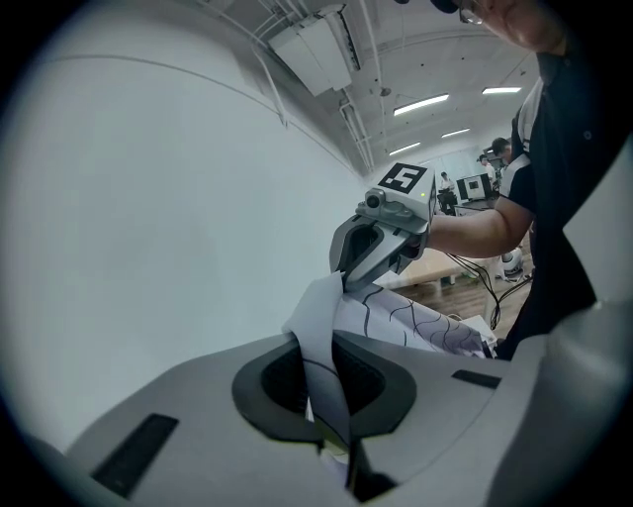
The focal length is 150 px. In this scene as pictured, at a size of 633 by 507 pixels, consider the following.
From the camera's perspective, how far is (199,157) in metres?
0.334

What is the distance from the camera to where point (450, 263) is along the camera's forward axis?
80.3 centimetres

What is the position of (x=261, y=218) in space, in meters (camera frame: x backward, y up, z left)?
(-0.508, 0.125, 0.191)

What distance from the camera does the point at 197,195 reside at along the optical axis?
321 mm

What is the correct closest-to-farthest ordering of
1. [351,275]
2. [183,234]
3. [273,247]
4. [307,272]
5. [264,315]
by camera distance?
[351,275], [183,234], [264,315], [273,247], [307,272]

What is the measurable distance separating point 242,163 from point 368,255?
1.885 ft

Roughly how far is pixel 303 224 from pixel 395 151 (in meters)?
5.832

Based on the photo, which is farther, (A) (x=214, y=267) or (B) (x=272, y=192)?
(B) (x=272, y=192)

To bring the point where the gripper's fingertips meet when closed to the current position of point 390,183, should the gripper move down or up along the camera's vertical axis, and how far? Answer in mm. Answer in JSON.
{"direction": "up", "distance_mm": 147}

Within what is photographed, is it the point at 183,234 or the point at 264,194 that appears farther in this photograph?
the point at 264,194

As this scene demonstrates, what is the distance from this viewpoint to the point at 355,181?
2848 mm

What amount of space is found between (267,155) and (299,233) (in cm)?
40.6

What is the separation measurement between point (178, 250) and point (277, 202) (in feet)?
1.407

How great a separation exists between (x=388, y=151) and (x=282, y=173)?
574.2cm

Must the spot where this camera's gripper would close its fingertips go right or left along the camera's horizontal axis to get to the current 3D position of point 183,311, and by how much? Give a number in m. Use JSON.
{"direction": "left", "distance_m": 0.281}

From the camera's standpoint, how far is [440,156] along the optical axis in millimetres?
4004

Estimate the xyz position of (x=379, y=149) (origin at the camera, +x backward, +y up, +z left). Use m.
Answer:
(-4.438, 3.712, -2.285)

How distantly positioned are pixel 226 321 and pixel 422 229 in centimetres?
42.5

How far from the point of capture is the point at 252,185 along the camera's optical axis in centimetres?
50.7

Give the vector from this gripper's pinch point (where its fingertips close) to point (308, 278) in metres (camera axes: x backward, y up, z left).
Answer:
(-0.541, -0.059, 0.039)

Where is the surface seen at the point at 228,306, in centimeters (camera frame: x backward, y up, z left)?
(-33.2, -13.3, 21.5)

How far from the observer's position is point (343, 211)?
4.726 ft

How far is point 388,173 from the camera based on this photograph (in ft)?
0.619

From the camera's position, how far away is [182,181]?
287 millimetres

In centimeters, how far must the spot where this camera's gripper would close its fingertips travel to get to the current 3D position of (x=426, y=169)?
22.2

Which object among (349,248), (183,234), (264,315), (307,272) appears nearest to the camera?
(349,248)

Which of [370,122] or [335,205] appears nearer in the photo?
[335,205]
